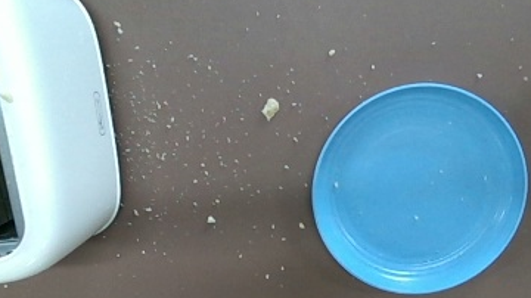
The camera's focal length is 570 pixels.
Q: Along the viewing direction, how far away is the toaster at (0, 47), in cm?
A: 36.8cm from the camera.
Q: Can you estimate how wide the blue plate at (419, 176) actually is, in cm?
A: roughly 19.6cm
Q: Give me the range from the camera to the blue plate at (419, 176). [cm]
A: 53.9cm, roughly.
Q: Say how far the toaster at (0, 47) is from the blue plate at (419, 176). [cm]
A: Just about 36.3cm.
